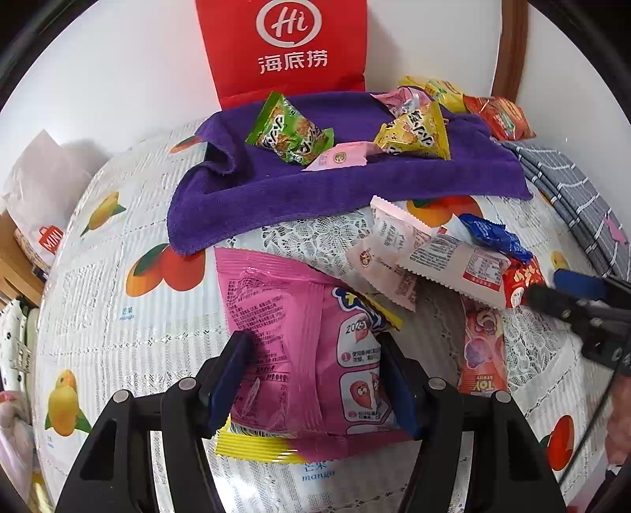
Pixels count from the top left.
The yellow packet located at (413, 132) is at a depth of 19.5cm.
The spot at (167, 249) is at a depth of 17.8cm.
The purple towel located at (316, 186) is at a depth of 16.0cm.
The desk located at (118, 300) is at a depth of 15.4cm.
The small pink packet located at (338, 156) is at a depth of 17.6cm.
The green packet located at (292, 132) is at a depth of 19.2cm.
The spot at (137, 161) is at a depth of 28.6cm.
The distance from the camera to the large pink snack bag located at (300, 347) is 9.4cm.
